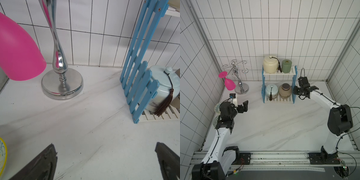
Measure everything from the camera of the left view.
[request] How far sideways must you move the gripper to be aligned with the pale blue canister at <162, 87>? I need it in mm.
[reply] 163 right
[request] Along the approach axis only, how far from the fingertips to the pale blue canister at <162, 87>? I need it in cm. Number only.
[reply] 19.0
